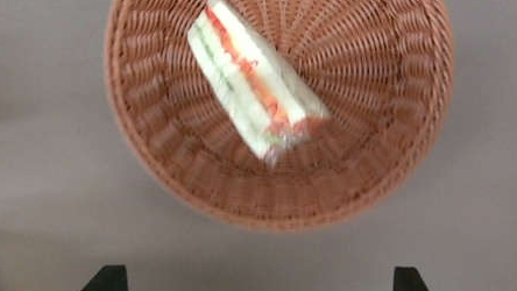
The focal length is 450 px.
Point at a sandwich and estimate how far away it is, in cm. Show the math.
Position in the image: (254, 96)
Edge pixels: (219, 102), (275, 52)
Apparent size = sqrt((275 - 219)**2 + (102 - 52)**2) = 75 px
Physical size ~ 5.8 cm
Depth = focal length * physical size / apparent size = 450 * 5.8 / 75 = 34.8 cm
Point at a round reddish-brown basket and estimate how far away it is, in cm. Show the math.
Position in the image: (387, 18)
Edge pixels: (105, 56), (452, 56)
Apparent size = 452 - 105 = 347 px
Physical size ~ 28.8 cm
Depth = focal length * physical size / apparent size = 450 * 28.8 / 347 = 37.3 cm
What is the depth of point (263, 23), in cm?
40.8
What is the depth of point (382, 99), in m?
0.428
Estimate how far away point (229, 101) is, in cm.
34.6
